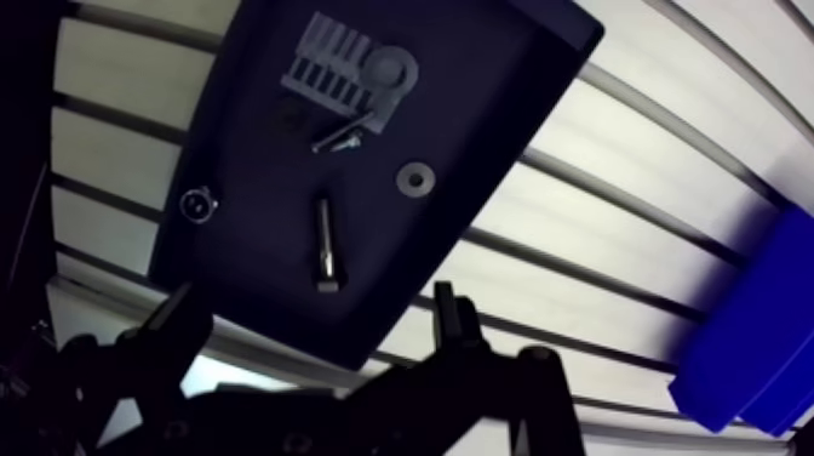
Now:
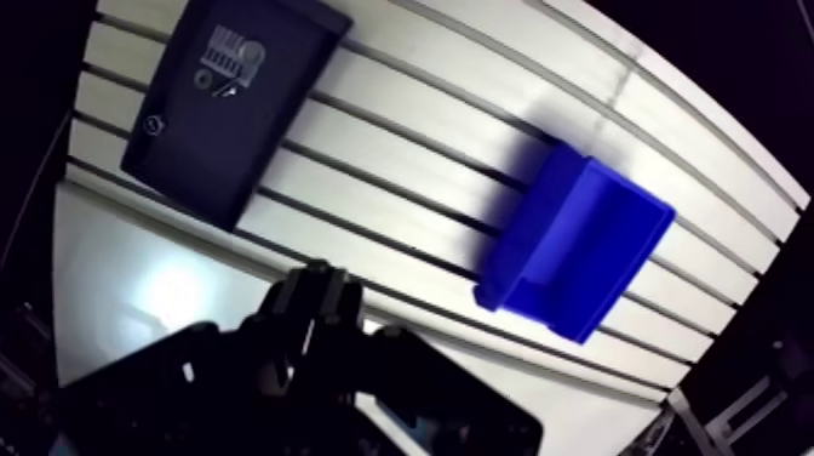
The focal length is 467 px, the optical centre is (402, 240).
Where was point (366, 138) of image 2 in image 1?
[571, 211]
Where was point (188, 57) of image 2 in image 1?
[257, 76]
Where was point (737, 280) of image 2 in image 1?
out of view
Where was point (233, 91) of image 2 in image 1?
[353, 141]
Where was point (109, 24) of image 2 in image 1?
[95, 22]
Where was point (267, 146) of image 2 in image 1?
[421, 233]
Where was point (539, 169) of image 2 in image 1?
[758, 235]
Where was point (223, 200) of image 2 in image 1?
[334, 312]
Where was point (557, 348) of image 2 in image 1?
hidden
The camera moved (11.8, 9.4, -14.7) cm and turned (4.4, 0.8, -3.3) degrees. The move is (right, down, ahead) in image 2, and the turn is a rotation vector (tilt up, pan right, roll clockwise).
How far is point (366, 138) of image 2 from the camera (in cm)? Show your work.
In image 1: (571, 211)
Lens distortion: too large to triangulate
Depth by eye ≈ 38.7 cm
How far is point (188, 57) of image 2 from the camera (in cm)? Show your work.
In image 1: (257, 76)
Lens distortion: too large to triangulate
Depth by eye ≈ 34.2 cm
